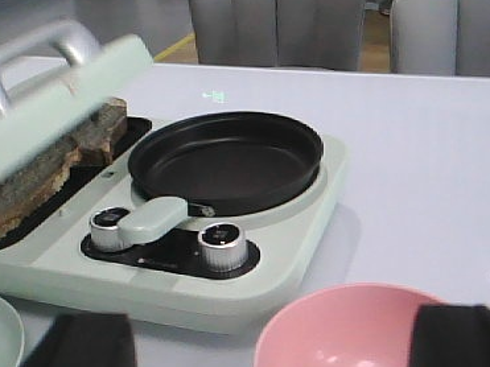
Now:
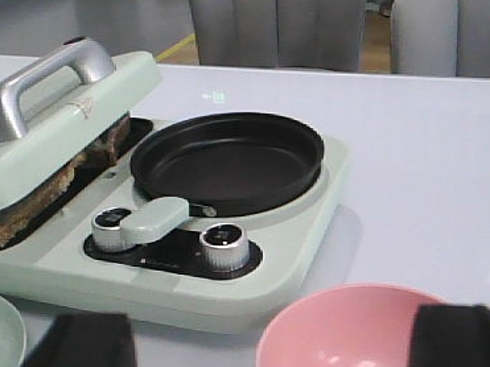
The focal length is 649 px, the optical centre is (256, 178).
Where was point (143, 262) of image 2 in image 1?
[141, 261]
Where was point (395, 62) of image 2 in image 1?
[394, 61]
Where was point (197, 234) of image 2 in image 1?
[195, 233]
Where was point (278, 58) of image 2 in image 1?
[277, 57]
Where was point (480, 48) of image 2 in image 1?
[479, 47]
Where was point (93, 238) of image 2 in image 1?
[91, 237]
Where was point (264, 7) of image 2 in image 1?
[264, 6]
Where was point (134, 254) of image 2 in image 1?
[132, 253]
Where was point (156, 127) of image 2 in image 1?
[155, 126]
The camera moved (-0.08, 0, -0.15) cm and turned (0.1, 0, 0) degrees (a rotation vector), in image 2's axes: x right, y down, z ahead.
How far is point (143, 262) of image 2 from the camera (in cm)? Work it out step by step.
Match in image 1: (141, 261)
Lens distortion: small
With the camera's turn undone = (141, 261) rotated by (-0.1, 0, 0) degrees = (141, 262)
Disparity in x = 141 - 143 = -2 px, too small to triangulate
Depth ~ 44.4 cm
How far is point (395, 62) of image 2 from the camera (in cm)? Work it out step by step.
Match in image 1: (394, 61)
Lens distortion: small
With the camera's turn undone = (394, 61) rotated by (-0.1, 0, 0) degrees = (394, 62)
Disparity in x = 394 - 395 = -1 px, too small to triangulate
Depth ~ 126.2 cm
